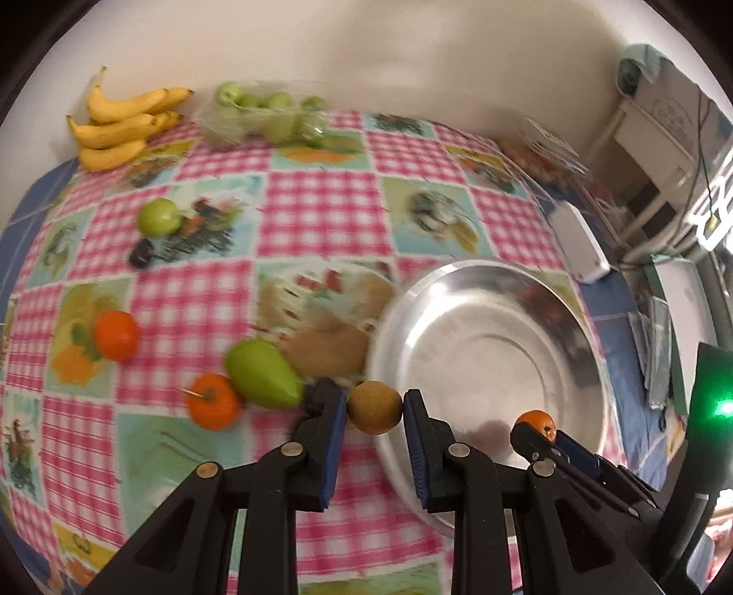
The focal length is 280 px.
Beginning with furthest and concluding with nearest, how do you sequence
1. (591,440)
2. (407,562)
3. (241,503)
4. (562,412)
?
(562,412)
(591,440)
(407,562)
(241,503)

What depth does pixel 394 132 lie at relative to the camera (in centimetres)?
36.1

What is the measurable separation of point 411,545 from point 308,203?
1.026 feet

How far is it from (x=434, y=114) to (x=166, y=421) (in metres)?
0.568

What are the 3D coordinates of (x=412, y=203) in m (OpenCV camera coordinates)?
(0.045, -0.131, 0.289)

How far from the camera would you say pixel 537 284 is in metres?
0.237

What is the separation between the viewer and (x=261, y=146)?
0.952 feet

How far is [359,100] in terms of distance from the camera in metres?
0.360

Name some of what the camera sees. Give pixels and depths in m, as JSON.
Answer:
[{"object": "dark plum", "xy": [141, 254], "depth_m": 0.184}, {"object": "green mango", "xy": [261, 373], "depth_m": 0.158}, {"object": "brown kiwi", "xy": [374, 406], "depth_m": 0.120}, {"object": "green round fruit", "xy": [158, 218], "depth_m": 0.192}, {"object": "steel bowl", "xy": [486, 348], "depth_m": 0.231}, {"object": "checked tablecloth", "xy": [316, 211], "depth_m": 0.259}]

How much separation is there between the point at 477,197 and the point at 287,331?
0.934 ft

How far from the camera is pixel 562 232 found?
0.324 m

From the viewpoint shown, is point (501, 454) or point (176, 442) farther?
point (501, 454)

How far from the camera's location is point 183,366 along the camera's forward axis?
0.176 m

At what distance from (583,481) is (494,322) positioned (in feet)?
0.567

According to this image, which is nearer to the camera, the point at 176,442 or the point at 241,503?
the point at 241,503

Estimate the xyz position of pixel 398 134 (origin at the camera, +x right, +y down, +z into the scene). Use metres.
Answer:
(0.042, -0.289, 0.362)

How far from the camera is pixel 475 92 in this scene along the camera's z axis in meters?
0.352

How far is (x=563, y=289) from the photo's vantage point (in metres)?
0.289
